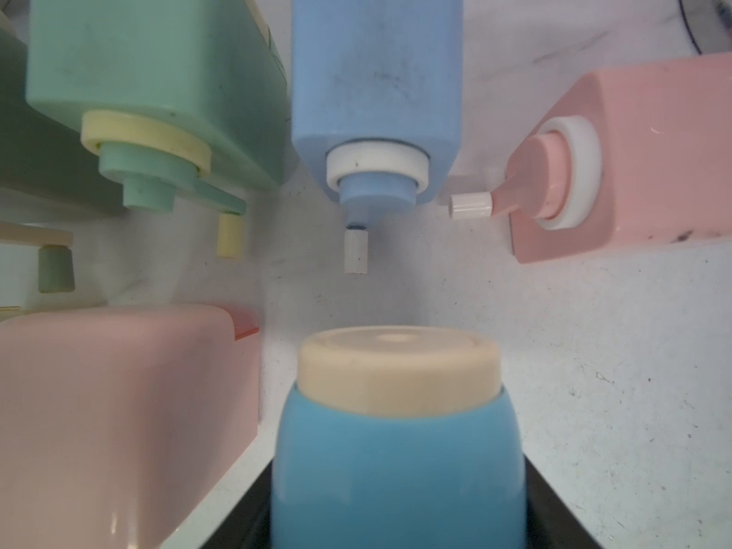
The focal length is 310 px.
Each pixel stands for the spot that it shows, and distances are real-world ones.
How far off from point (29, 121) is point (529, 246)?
8.02 inches

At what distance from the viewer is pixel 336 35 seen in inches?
3.27

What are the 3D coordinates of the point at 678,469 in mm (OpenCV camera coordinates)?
(163, 96, 149)

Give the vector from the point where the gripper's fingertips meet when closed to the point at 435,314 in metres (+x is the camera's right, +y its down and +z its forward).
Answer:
(0.030, -0.032, 0.062)

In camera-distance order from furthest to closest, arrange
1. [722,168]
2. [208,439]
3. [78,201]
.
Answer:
[78,201] > [208,439] > [722,168]

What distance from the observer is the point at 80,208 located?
14.5 centimetres

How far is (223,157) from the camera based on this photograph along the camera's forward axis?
11.9 cm

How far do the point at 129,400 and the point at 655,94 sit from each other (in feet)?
0.533

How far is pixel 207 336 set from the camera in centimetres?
11.7

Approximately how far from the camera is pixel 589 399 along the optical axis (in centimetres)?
15.2

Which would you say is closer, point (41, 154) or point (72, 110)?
point (72, 110)

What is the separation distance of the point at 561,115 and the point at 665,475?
0.593 feet

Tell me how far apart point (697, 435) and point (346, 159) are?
0.716ft

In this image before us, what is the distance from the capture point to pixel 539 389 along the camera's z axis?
6.03 inches

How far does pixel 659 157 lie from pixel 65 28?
16.3cm

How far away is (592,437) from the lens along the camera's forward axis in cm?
15.1

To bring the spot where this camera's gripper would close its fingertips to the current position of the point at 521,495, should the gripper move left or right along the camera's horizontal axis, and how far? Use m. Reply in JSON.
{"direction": "right", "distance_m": 0.027}

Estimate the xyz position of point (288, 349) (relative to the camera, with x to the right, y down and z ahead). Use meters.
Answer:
(-0.038, 0.036, 0.160)

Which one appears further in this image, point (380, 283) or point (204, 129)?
point (380, 283)

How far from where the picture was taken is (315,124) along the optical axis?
0.085 metres

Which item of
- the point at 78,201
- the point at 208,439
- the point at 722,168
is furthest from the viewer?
the point at 78,201

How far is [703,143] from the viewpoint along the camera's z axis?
0.257ft

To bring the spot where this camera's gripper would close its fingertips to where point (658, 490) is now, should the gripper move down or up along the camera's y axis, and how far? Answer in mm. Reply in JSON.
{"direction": "down", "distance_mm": 54}

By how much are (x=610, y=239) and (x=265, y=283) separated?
144 mm

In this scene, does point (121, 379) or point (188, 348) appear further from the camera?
point (188, 348)

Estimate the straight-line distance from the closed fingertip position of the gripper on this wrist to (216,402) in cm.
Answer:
6.8

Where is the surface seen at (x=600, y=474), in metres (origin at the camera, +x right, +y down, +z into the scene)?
(0.121, 0.097, 0.151)
